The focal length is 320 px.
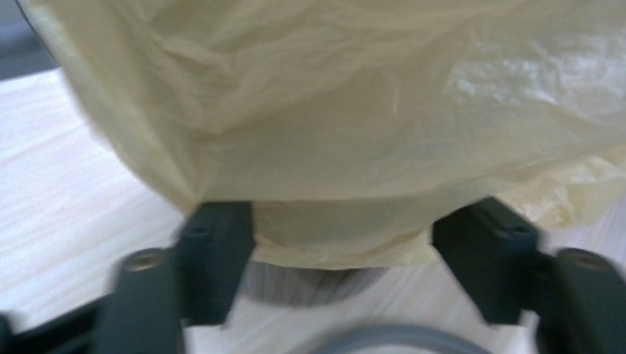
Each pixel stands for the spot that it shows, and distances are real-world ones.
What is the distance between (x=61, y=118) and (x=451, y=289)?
0.353 metres

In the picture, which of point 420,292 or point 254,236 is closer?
point 254,236

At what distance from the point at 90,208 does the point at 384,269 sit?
0.217m

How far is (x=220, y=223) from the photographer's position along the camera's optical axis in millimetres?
77

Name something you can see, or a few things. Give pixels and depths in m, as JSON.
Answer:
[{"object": "bin", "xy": [310, 280], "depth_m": 0.218}]

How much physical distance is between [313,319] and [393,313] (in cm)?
5.4

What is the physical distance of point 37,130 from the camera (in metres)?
0.267

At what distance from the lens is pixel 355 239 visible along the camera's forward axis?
0.312 ft

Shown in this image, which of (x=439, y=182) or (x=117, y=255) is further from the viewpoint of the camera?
(x=117, y=255)

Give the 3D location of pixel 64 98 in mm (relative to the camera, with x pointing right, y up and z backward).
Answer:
(-234, 74, -298)

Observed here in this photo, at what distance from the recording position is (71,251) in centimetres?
20.7

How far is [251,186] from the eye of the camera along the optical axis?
86mm

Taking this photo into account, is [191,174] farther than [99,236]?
No

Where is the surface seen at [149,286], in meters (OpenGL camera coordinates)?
(-0.031, -0.021, -0.060)

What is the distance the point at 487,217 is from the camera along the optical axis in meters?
0.078

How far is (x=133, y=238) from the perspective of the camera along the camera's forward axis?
22.0cm

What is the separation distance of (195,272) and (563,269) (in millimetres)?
76

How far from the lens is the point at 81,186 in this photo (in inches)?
9.43
